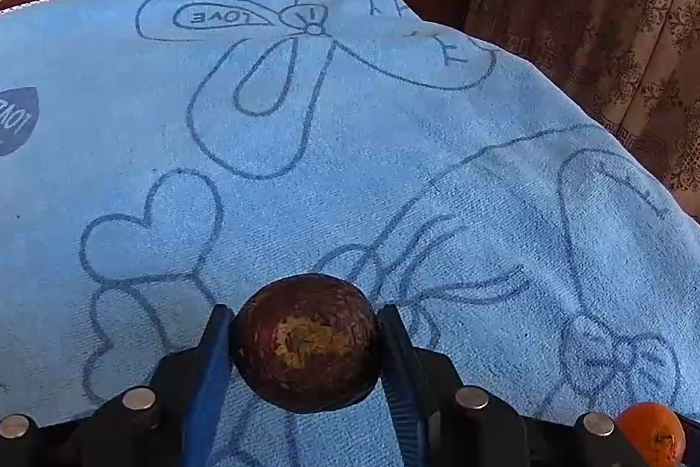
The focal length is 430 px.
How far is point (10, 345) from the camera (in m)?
0.152
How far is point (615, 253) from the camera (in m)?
0.188
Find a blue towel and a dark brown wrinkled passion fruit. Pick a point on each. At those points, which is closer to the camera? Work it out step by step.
Blue towel: pixel (27, 213), depth ≈ 19.8 cm
Dark brown wrinkled passion fruit: pixel (304, 337), depth ≈ 10.7 cm
Compare the depths: 10.7 < 19.8
Closer: dark brown wrinkled passion fruit
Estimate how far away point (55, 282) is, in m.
0.174
